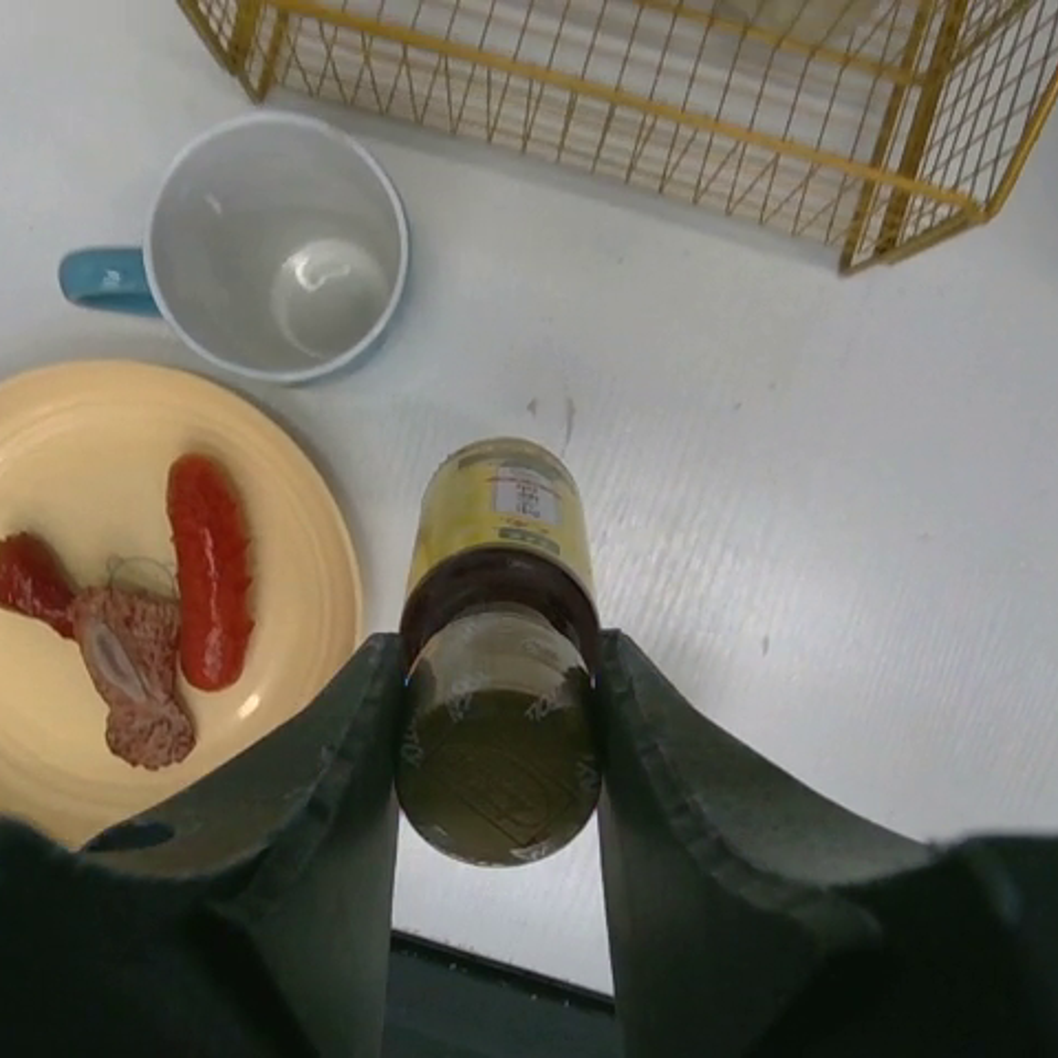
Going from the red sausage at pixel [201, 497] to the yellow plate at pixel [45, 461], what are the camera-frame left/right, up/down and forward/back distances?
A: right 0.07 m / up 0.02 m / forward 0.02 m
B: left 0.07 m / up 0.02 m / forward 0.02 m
B

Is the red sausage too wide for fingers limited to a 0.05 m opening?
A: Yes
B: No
B

